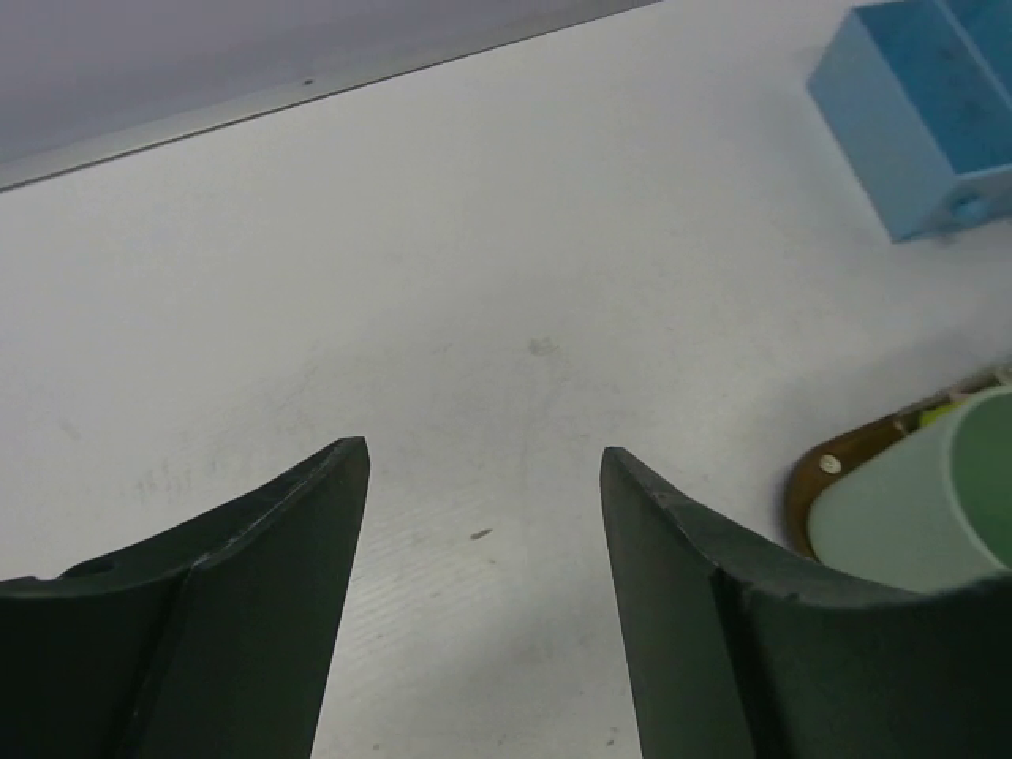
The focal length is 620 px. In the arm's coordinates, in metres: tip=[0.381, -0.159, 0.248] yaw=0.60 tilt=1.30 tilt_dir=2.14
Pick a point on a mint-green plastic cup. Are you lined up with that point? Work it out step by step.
Mint-green plastic cup: pixel (919, 521)
Going straight down, the gripper lands at: (464, 576)
Error right in the picture ~ 0.187 m
Error up in the picture ~ 0.009 m
Picture right, in the arm's axes = (cos(yaw), sin(yaw)) = (cos(0.60), sin(0.60)) = (0.825, 0.565)
Picture up, in the arm's axes = (-sin(yaw), cos(yaw)) = (-0.565, 0.825)
Move = error right * picture right + error up * picture up = 0.187 * (0.825, 0.565) + 0.009 * (-0.565, 0.825) = (0.149, 0.113) m
Target = tip + move = (0.381, -0.159) + (0.149, 0.113) = (0.530, -0.046) m
Distance to move = sqrt(0.149**2 + 0.113**2) = 0.187 m
Lined up (within 0.02 m)? 0.187 >= 0.02, so no
